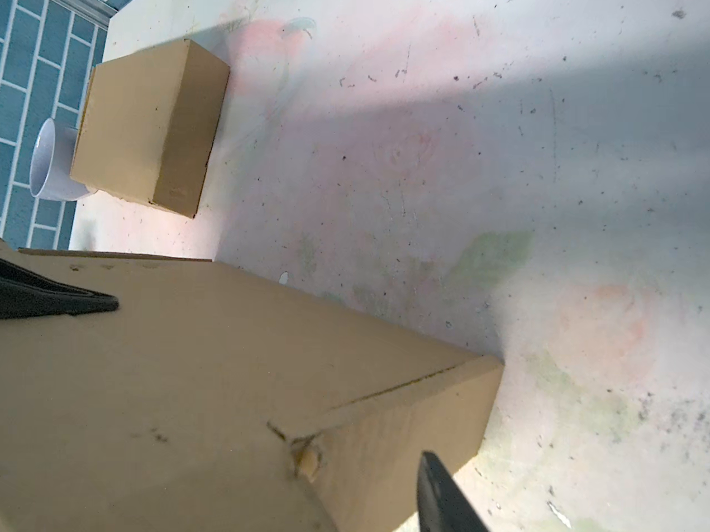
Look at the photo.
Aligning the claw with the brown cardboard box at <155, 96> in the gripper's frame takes 18.7 cm left and 4.9 cm up.
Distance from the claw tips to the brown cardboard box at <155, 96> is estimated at 42.9 cm.
